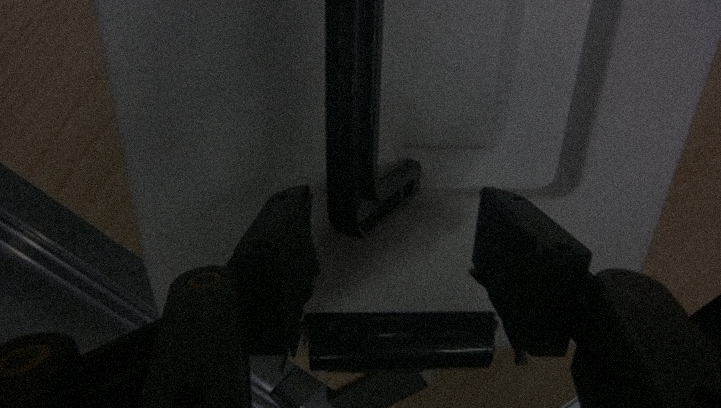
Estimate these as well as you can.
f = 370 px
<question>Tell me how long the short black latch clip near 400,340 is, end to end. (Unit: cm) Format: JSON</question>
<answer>{"estimate_cm": 6.8}</answer>
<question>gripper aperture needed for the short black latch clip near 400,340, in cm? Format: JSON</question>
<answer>{"estimate_cm": 2.1}</answer>
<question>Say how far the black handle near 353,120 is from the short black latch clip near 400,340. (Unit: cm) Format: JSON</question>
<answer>{"estimate_cm": 9.5}</answer>
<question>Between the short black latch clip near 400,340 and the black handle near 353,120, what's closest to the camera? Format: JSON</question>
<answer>{"estimate": "black handle"}</answer>
